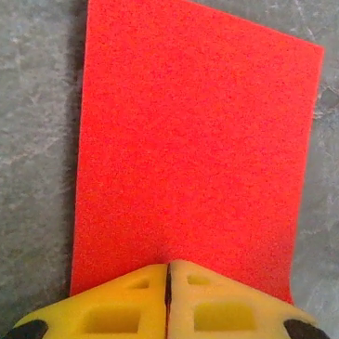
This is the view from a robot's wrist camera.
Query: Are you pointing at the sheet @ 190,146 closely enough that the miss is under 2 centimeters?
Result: No
